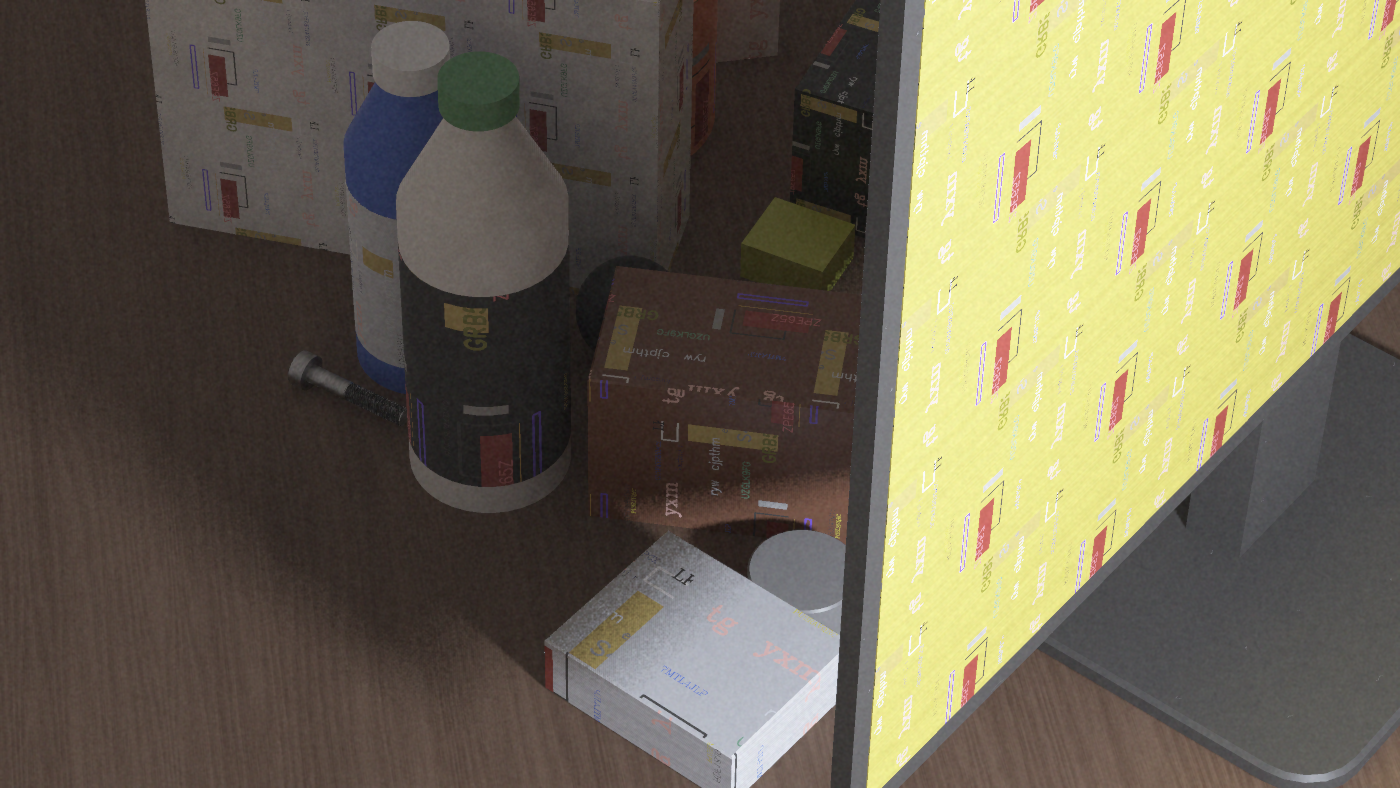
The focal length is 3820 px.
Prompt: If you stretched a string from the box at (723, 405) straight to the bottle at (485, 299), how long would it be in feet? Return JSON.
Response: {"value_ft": 0.3}

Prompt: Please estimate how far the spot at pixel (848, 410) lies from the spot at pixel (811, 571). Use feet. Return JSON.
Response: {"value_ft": 0.2}

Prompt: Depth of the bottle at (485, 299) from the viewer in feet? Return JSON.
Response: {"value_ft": 4.7}

